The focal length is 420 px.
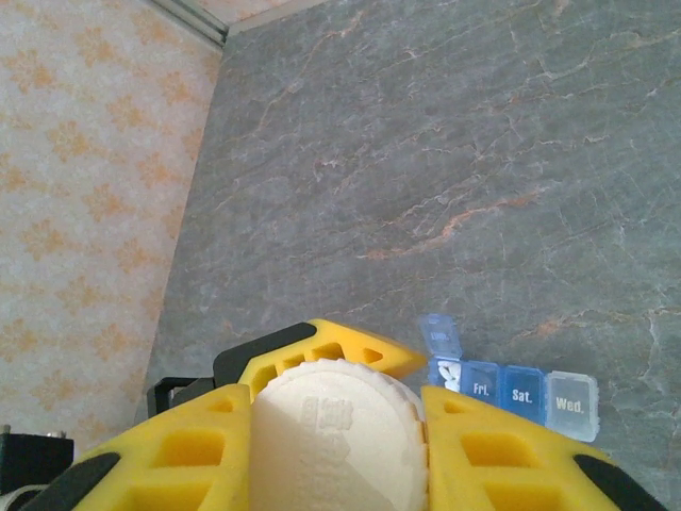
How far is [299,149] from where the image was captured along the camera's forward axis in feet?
1.65

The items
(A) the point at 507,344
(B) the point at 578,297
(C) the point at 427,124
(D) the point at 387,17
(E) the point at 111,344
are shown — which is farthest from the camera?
(E) the point at 111,344

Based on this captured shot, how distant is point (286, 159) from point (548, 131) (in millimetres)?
301

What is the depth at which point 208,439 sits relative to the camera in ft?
0.23

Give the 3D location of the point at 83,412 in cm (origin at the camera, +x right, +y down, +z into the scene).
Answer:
(-40.6, 24.9, 64.0)

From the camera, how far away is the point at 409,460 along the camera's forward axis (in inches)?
2.88

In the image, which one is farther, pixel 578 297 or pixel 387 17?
pixel 387 17

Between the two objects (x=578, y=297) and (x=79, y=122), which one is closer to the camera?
(x=578, y=297)

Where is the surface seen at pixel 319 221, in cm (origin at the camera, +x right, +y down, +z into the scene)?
(-2.8, -3.3, 46.0)

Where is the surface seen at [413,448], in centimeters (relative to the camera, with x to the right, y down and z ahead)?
(1.2, 3.5, 7.4)

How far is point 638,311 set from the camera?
266 mm

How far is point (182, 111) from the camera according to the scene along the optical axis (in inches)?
27.64

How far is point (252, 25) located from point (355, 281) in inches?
18.36

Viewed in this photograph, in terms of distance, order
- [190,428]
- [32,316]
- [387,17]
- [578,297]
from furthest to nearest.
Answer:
1. [32,316]
2. [387,17]
3. [578,297]
4. [190,428]

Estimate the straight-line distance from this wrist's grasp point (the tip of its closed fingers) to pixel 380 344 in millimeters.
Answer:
44

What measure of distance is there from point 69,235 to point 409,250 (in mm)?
508

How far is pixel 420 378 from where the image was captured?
351mm

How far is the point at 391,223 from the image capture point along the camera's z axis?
40.0 centimetres

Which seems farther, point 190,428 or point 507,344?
point 507,344

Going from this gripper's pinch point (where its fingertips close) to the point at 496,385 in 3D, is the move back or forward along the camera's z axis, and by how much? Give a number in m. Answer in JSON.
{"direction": "forward", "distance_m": 0.197}

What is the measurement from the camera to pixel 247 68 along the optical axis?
612 mm

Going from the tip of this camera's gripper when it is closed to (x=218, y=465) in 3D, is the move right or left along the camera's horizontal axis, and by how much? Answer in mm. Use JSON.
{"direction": "left", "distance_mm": 19}

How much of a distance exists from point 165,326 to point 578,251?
1.831ft

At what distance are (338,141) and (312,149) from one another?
4.1cm

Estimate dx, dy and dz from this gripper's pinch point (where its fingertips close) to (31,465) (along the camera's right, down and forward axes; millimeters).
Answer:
(-81, 20, 12)

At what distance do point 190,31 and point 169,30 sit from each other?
0.117 feet

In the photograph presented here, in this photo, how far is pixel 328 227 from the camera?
0.45m
